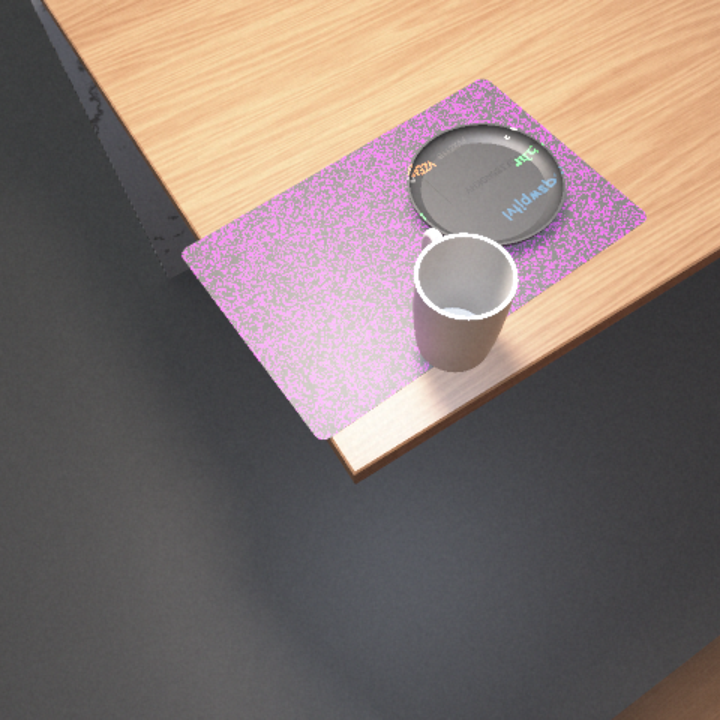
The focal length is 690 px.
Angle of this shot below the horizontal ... 63 deg
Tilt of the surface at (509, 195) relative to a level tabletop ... 0 deg
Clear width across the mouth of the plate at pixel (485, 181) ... 0.143 m
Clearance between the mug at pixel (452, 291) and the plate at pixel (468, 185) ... 0.044 m
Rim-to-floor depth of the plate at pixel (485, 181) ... 0.012 m
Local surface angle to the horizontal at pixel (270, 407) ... 0 deg
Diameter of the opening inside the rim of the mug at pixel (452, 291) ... 0.070 m
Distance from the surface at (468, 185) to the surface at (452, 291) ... 0.137 m
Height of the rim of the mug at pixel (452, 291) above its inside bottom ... 0.095 m
